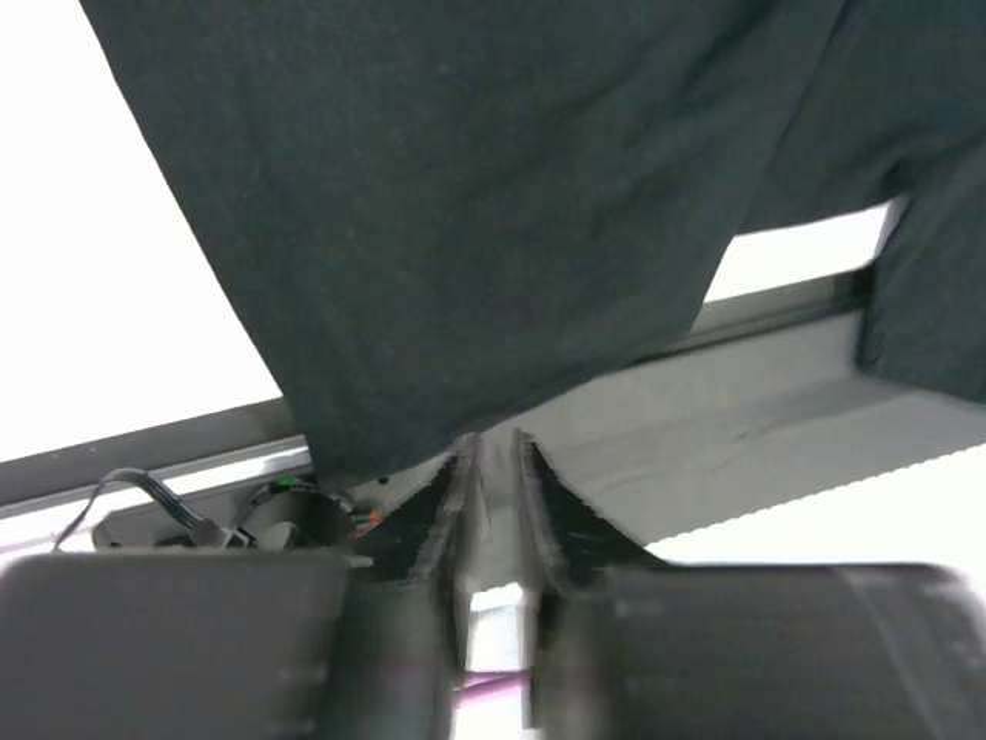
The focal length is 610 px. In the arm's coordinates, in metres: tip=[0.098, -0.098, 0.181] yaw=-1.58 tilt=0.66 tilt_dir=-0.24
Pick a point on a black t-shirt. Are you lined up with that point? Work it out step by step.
Black t-shirt: pixel (456, 207)
Spot straight below the gripper: (441, 330)
Error right in the image ≈ 0.009 m
Error up in the image ≈ 0.062 m
Image right, in the arm's axes = (cos(yaw), sin(yaw)) = (cos(-1.58), sin(-1.58)) = (-0.009, -1.000)
Image up, in the arm's axes = (-sin(yaw), cos(yaw)) = (1.000, -0.009)
Move = error right × image right + error up × image up = 0.009 × (-0.009, -1.000) + 0.062 × (1.000, -0.009) = (0.062, -0.010) m
New position = tip + move = (0.098, -0.098) + (0.062, -0.010) = (0.160, -0.108) m
Length of the move = √(0.062² + (-0.010)²) = 0.063 m
Lined up (within 0.02 m)? 0.063 ≥ 0.02, so no
